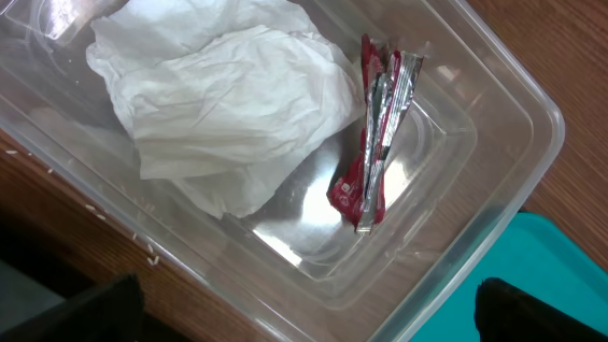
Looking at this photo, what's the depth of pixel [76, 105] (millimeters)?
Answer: 244 mm
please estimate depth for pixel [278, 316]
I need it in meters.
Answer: 0.260 m
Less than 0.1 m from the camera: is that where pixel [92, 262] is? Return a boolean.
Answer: false
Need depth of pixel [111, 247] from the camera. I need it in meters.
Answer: 0.258 m
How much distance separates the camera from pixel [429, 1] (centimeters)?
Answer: 17.8 cm
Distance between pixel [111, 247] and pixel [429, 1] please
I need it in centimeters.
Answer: 26.4 cm
